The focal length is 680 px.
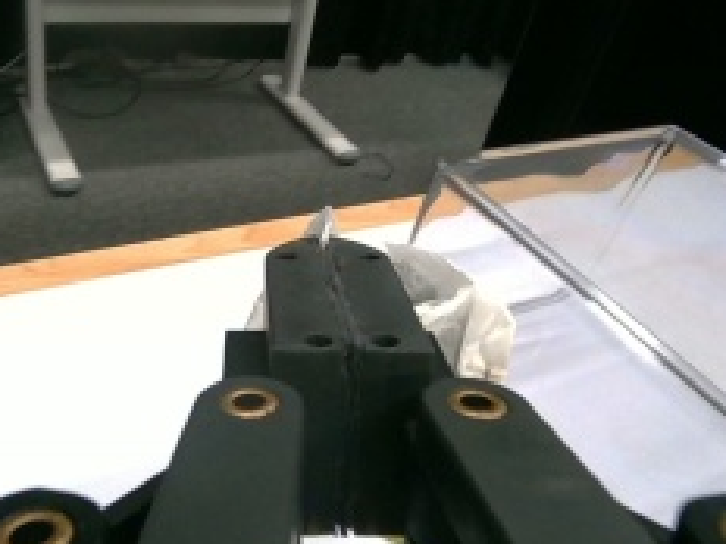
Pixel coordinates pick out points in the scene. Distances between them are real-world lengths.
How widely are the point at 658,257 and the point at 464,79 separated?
2.099 m

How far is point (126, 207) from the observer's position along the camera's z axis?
133.7 cm

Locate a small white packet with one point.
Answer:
[464, 307]

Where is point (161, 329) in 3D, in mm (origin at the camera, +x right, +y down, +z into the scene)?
(-96, 28, 311)

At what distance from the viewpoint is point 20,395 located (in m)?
0.263

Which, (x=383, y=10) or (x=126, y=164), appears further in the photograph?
(x=383, y=10)

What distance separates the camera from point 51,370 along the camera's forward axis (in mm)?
276

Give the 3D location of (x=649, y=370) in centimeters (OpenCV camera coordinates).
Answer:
(8.4, 2.9, 22.0)

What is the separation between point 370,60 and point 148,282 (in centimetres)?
204.4

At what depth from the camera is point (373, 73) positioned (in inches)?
87.45

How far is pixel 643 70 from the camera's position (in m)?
1.322

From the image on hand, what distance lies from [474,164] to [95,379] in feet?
0.595

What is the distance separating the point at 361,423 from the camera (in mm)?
83

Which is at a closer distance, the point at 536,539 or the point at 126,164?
the point at 536,539

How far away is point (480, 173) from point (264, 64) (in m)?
1.899

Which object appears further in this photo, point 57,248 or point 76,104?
point 76,104

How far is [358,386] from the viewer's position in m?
0.082

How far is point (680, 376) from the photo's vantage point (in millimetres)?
212
